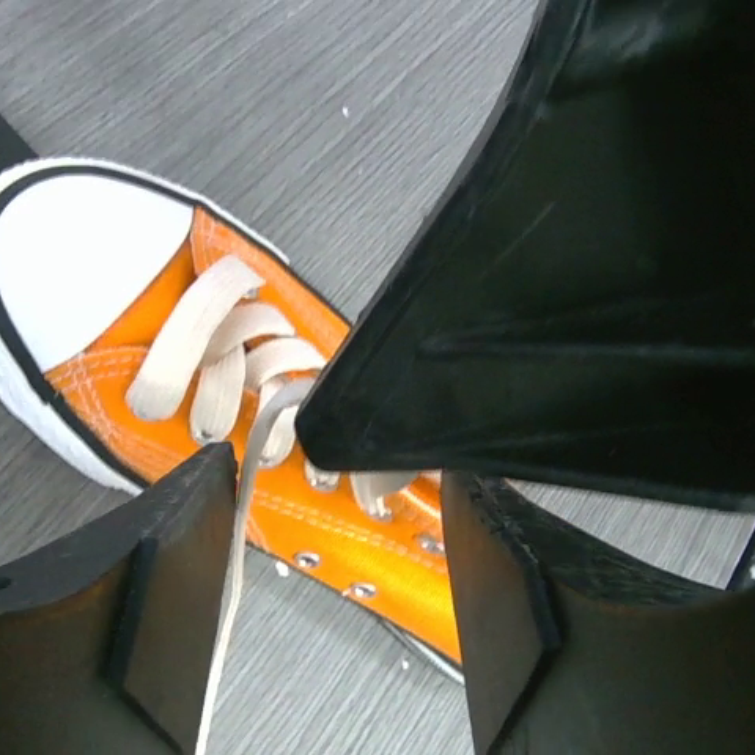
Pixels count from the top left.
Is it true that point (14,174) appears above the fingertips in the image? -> Yes.
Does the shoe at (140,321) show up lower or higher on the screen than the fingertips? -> Higher.
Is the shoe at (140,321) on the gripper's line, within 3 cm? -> No.
